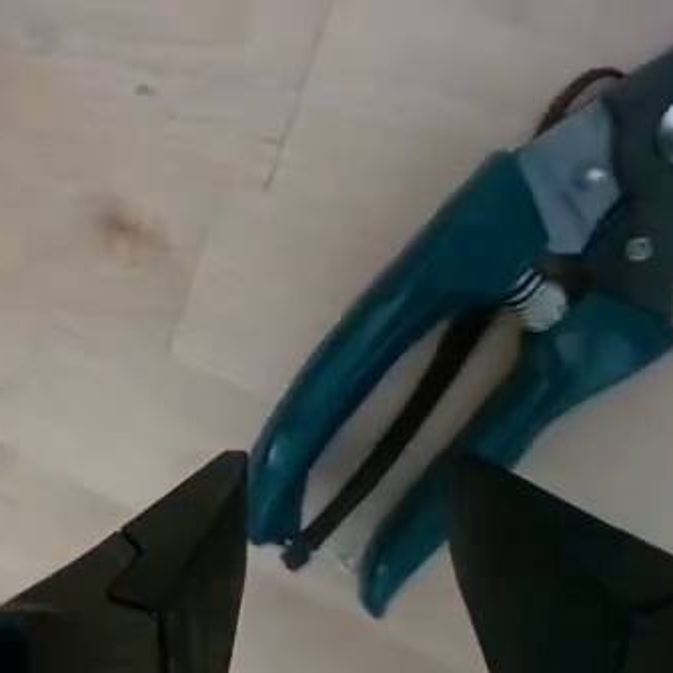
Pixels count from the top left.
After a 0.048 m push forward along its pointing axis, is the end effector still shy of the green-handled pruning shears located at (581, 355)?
No
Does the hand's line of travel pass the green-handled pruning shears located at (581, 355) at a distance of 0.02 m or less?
No
